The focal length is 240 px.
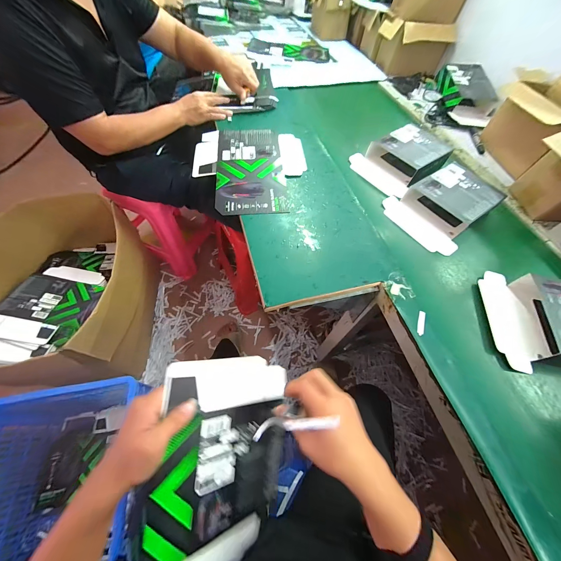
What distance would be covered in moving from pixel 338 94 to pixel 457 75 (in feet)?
1.384

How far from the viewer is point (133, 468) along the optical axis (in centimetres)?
26.9

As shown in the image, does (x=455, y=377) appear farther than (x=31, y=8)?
No

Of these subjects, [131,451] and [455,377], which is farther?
[455,377]

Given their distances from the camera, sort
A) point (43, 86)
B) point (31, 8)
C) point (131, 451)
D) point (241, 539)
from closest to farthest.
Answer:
point (131, 451) → point (241, 539) → point (31, 8) → point (43, 86)

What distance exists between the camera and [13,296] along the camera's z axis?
84.6 centimetres

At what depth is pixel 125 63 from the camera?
2.371 ft

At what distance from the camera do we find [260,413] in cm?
40.0

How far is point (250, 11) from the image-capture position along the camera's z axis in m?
1.302

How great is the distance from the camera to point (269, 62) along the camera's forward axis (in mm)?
1027

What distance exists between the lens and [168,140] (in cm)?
89.3

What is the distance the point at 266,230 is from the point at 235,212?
3.61 inches

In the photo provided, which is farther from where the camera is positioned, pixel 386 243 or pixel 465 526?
pixel 465 526

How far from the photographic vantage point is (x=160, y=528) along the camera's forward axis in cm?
30.0

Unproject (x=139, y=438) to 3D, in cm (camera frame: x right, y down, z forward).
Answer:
(-16.6, 18.6, 27.8)

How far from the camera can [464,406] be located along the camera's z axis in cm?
37.0

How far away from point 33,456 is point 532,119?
1.861m

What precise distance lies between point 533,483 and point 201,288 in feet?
4.257

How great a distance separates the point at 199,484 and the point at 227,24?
5.693 feet

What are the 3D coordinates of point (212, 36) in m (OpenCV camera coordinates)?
(-0.323, -1.163, 1.128)

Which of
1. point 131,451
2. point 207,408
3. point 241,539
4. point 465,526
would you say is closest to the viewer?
point 131,451

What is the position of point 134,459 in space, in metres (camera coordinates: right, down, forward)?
(-0.167, 0.205, 0.271)

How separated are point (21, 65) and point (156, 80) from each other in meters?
0.913
